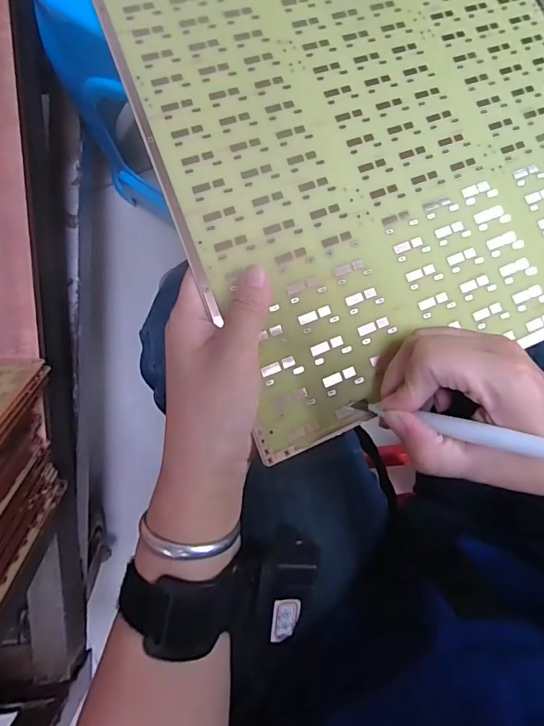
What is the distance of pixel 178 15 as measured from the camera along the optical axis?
0.243m

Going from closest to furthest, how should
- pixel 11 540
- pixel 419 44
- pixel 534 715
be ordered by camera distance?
pixel 534 715
pixel 419 44
pixel 11 540

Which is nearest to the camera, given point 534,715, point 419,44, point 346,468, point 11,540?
point 534,715

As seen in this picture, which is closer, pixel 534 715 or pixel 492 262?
pixel 534 715

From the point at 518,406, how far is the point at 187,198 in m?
0.208

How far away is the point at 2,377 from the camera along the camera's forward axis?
0.409 metres

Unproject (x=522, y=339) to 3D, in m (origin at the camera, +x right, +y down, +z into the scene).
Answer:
(0.160, -0.020, 0.262)

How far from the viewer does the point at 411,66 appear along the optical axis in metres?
0.256

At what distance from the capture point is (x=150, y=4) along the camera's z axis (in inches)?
9.50

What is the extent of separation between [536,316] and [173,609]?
0.867 ft

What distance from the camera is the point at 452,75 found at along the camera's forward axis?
0.848ft

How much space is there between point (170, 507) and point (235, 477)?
36 millimetres

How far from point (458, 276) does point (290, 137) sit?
0.463ft

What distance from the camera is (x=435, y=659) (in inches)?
10.23

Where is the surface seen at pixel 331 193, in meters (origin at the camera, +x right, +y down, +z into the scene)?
(0.039, -0.112, 0.252)

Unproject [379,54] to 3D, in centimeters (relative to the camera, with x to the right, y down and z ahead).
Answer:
(7.7, -22.1, 25.4)

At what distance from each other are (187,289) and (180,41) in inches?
6.57

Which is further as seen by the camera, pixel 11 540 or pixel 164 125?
pixel 11 540

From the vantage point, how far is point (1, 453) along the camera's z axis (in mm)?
390

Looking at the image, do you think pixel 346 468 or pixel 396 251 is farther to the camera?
pixel 346 468

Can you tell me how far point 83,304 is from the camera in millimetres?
533

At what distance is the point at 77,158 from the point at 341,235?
0.420m

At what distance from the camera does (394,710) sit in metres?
0.252
